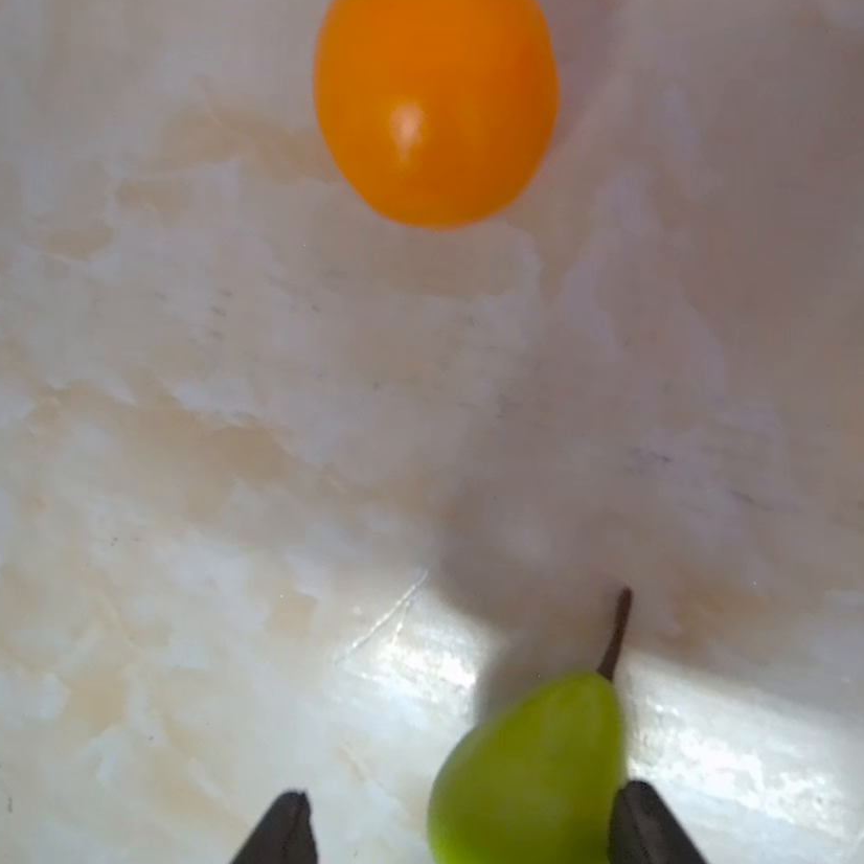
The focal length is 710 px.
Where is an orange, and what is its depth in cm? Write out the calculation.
Location: (437, 81)
Opposite edges: (316, 105), (553, 61)
Size in pixels = √((553 − 316)² + (105 − 61)²) = 241 px
True size ≈ 3.0 cm
Depth = focal length × true size ÷ size in pixels = 710 × 3.0 ÷ 241 = 8.8 cm
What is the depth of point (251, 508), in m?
0.131
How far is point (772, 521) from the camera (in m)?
0.109
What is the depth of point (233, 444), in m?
0.130
